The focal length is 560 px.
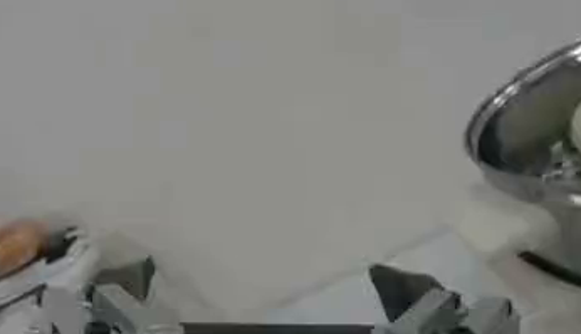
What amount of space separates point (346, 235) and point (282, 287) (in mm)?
119

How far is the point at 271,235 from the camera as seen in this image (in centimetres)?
77.5

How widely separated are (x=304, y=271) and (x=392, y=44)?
1.086ft

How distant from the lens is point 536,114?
48.8 cm

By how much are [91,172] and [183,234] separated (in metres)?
0.154

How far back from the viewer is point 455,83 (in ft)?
2.344

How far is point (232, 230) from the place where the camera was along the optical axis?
0.772 metres

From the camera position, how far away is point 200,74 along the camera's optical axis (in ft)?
2.307

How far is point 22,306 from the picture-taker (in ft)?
2.105

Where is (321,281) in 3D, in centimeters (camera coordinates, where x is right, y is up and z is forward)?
(4.1, -15.9, 79.7)

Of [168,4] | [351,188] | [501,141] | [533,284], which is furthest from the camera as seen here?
[351,188]

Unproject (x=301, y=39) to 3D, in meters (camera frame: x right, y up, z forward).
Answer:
(0.012, 0.161, 0.692)

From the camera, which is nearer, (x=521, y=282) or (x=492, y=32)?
(x=521, y=282)

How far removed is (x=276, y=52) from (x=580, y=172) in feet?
1.226

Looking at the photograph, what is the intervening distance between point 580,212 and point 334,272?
501 mm

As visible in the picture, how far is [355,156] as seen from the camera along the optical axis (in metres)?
0.743

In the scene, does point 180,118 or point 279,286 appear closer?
point 180,118

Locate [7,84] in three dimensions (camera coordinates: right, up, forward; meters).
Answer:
(-0.378, 0.110, 0.700)

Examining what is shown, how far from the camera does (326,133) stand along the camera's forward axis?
0.732 meters

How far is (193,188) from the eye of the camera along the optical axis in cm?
75.1

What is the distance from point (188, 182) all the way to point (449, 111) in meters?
0.353

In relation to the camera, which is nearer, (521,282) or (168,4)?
(521,282)

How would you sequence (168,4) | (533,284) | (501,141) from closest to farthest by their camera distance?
(533,284), (501,141), (168,4)
